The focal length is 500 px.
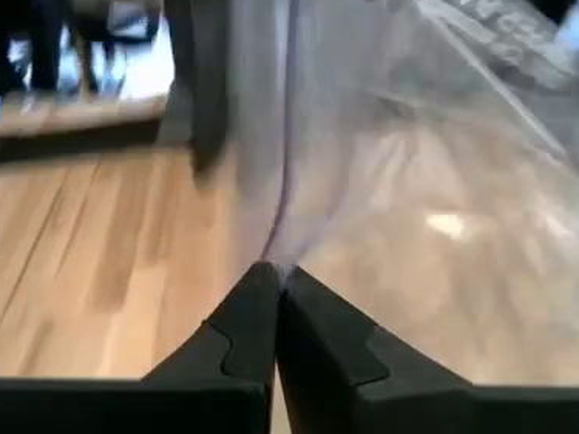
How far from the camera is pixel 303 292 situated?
0.089 m

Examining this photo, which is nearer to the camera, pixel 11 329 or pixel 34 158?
pixel 11 329

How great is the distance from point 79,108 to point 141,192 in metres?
0.282

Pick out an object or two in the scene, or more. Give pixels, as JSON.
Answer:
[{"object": "clear bag", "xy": [275, 249]}]

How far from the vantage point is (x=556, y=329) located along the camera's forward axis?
423 millimetres

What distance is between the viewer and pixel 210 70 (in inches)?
6.25

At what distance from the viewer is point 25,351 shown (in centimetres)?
45.2

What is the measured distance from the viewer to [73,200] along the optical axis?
0.625 meters

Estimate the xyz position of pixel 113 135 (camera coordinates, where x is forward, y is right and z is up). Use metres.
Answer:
(0.713, -0.262, 0.121)

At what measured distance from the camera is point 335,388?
2.67 inches

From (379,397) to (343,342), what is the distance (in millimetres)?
15

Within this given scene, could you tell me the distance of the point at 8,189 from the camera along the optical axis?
659 mm

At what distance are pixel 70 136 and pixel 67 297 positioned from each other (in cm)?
32.0

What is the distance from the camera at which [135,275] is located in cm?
51.4

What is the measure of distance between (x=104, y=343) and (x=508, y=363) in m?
0.341

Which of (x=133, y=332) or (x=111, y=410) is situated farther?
(x=133, y=332)

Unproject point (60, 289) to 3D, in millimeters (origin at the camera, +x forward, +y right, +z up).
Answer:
(508, -243, -77)

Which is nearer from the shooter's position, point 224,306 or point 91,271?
point 224,306
